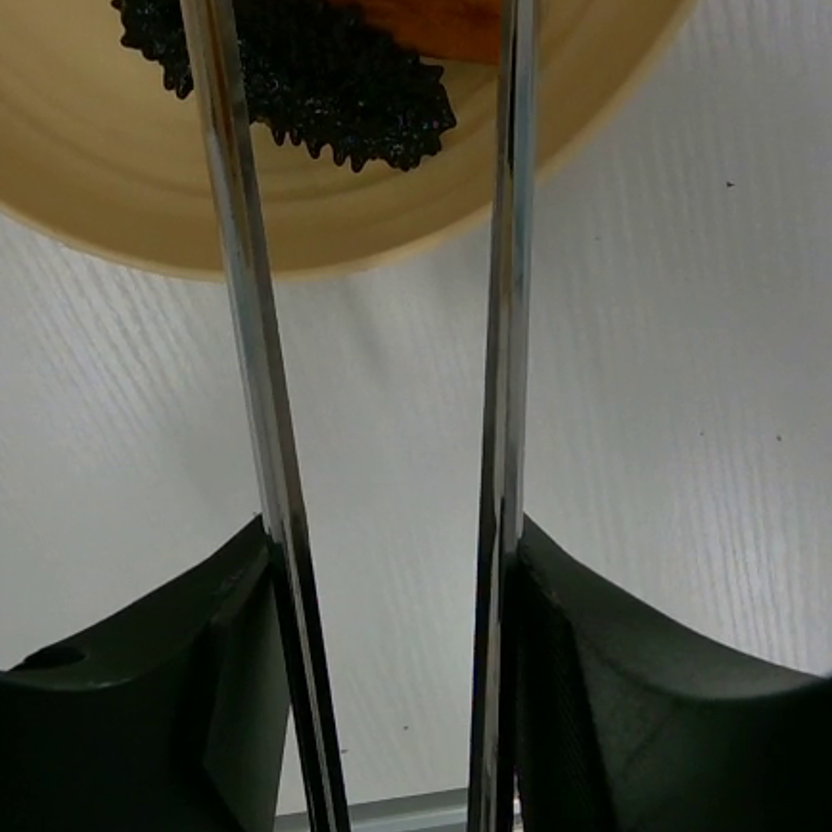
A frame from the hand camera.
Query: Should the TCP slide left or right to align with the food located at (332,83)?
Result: Compared with the jaws, the food located at (332,83) is off to the left.
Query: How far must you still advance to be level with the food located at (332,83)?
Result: To be level with the food located at (332,83), the gripper must still advance 70 millimeters.
